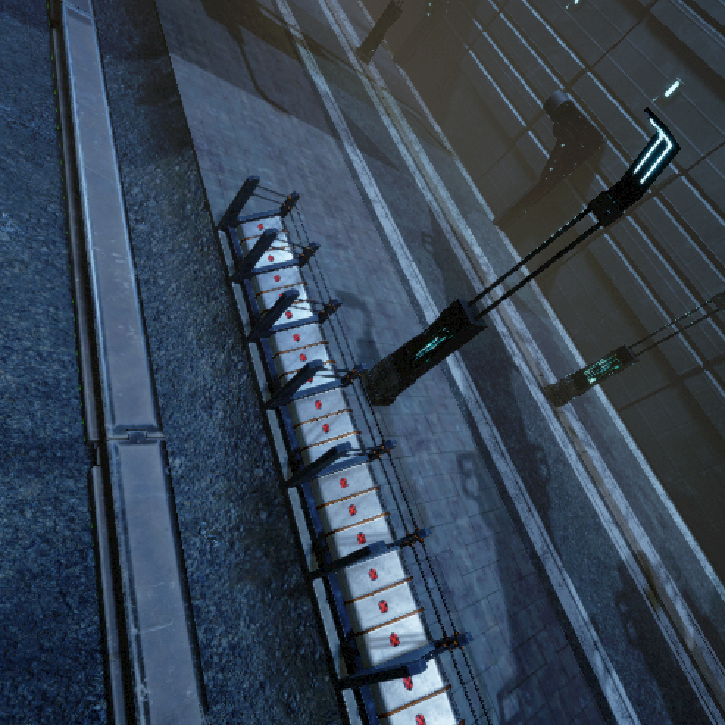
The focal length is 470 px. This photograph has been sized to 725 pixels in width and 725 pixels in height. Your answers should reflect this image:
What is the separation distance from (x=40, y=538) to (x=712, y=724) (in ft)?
43.4

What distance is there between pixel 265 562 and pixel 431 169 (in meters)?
16.9

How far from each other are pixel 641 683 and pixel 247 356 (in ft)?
32.0

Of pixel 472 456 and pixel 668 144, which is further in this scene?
pixel 472 456

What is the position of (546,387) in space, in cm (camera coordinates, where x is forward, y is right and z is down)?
(1388, 540, 73)

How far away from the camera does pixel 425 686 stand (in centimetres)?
543

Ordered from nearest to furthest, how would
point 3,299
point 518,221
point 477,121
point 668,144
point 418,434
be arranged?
point 668,144, point 3,299, point 418,434, point 518,221, point 477,121

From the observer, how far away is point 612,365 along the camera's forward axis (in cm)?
1295

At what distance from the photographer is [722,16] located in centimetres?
1544

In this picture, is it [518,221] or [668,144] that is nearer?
[668,144]

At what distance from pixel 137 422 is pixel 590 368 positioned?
11874 mm

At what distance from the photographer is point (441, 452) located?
29.9ft

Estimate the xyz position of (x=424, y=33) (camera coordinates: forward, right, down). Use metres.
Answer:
(24.39, 3.20, -17.08)

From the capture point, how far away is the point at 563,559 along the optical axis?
978 cm

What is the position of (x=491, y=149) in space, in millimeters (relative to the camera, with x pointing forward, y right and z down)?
(21610, 5931, -9779)

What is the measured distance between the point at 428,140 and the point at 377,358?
15.5 meters

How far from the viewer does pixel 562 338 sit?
58.2ft

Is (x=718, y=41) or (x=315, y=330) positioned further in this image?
(x=718, y=41)

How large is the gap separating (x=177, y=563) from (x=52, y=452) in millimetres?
2167

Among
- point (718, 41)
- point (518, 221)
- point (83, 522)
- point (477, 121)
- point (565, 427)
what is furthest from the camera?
point (477, 121)

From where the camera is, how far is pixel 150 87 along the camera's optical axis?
414 inches

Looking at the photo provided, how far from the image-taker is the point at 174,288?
26.6ft

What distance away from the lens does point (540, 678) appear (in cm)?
753
